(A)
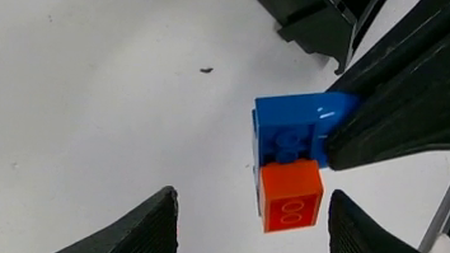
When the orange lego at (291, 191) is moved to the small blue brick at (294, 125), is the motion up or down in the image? Up.
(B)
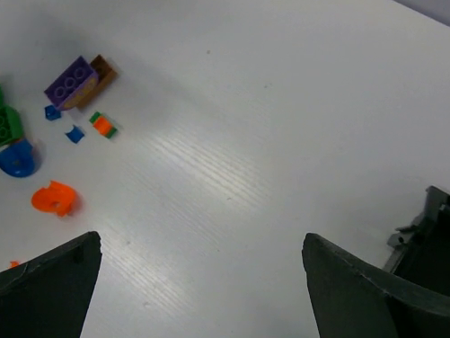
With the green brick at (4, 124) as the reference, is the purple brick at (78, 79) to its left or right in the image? Right.
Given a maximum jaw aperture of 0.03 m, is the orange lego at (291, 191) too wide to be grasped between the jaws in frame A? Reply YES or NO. NO.
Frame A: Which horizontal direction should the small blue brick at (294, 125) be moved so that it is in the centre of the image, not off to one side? Left.
